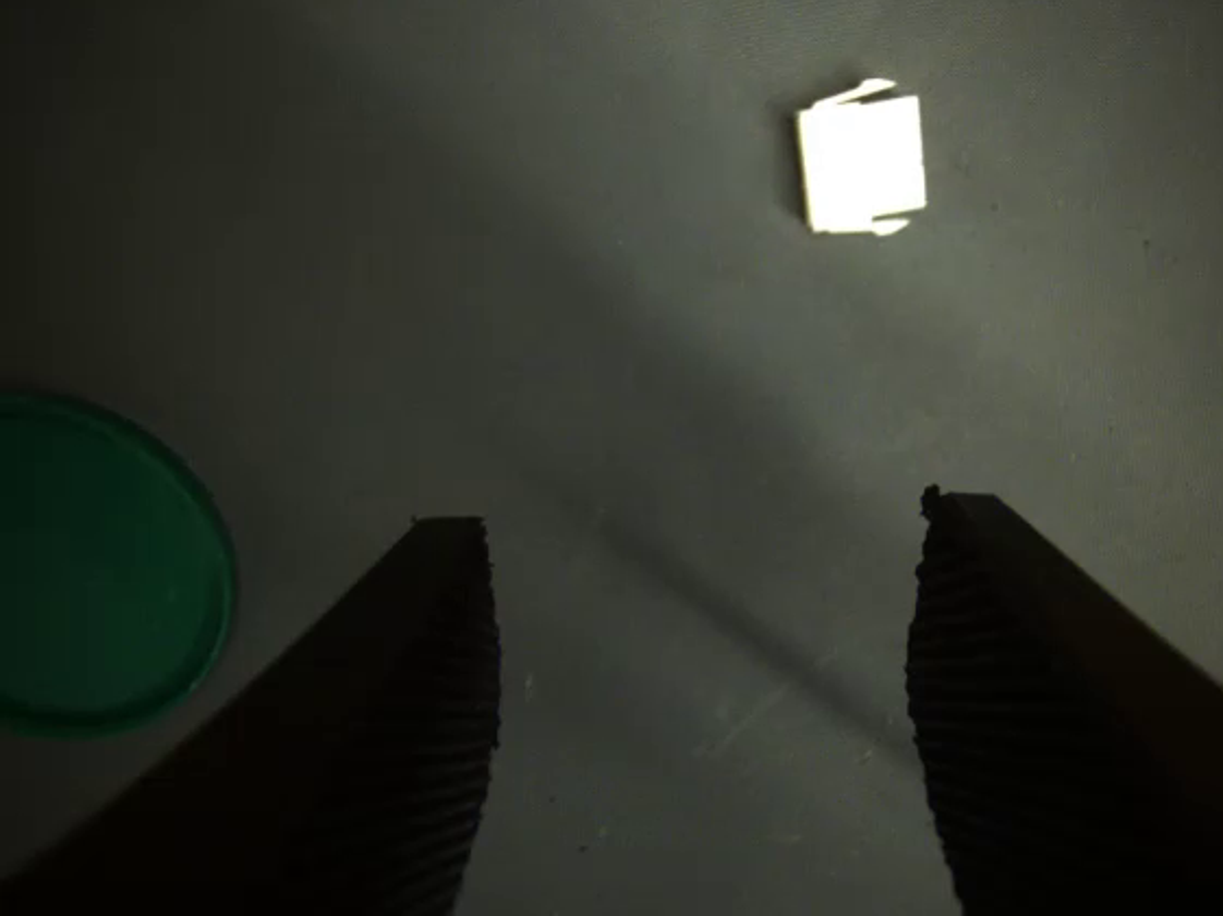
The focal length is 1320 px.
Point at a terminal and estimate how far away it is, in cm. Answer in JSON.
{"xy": [862, 164], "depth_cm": 25.5}
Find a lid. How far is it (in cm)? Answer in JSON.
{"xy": [88, 568], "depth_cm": 27.1}
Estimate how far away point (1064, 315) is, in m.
0.272
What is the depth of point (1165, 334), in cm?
27.6
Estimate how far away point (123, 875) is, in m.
0.070
